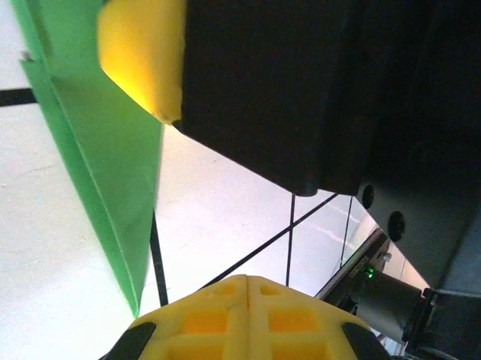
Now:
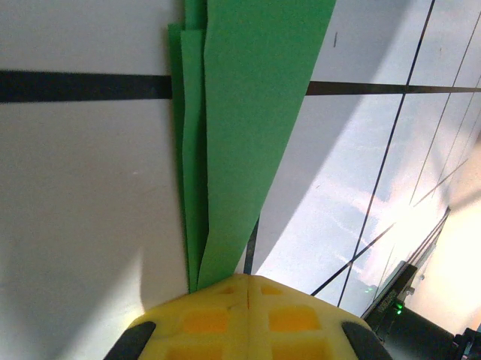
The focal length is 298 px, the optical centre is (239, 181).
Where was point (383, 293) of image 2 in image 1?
[354, 259]
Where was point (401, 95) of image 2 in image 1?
hidden
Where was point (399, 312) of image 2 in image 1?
[370, 275]
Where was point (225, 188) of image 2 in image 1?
[100, 166]
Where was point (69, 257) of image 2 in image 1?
out of view
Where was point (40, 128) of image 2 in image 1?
out of view
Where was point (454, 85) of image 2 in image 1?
hidden
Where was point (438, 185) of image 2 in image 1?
hidden
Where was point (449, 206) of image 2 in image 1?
hidden
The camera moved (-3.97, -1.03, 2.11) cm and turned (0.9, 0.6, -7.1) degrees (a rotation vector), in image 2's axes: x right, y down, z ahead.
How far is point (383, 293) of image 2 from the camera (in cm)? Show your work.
Same point in image 1: (354, 259)
Lens distortion: small
Corrected for the turn = (354, 259) rotated by (-0.9, -0.6, 7.1) degrees = (340, 277)
Shift in x = 340 - 383 = -43 px
Pixels from centre = 340 - 239 = 101 px
Depth = (focal length * move right - pixels from centre * move ahead) / shift = (298 * (-3.97) - 101 * 2.11) / (-43) = (-1183.06 - 213.11) / (-43) = -1396.17 / (-43) = 32.5 cm
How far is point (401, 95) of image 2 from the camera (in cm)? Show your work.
Same point in image 1: hidden, so can't triangulate
Depth ≈ 14.0 cm
